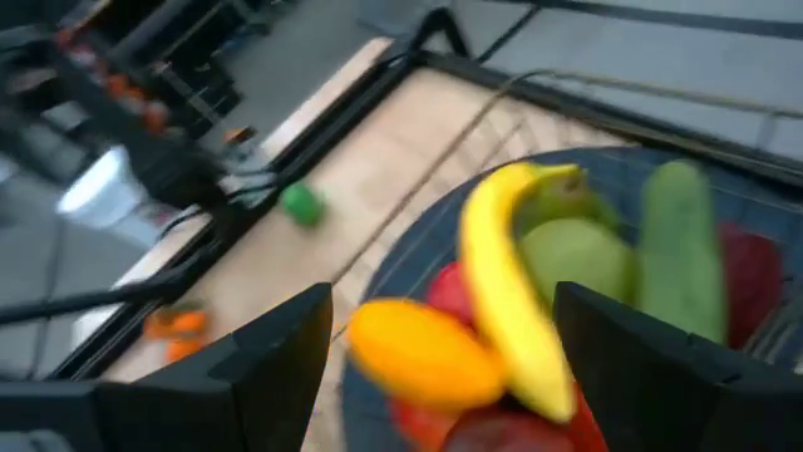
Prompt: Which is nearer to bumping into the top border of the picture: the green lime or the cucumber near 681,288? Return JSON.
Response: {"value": "the green lime"}

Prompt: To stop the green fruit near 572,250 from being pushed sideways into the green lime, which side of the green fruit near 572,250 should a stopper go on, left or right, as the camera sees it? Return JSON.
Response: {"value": "left"}

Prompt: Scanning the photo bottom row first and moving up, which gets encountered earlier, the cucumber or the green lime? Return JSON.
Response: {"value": "the cucumber"}

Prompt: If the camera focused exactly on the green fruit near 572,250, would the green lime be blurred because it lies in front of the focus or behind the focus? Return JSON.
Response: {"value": "behind the focus"}

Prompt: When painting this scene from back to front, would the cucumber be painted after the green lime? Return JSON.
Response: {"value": "yes"}

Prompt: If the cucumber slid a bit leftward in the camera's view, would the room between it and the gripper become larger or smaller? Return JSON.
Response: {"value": "smaller"}

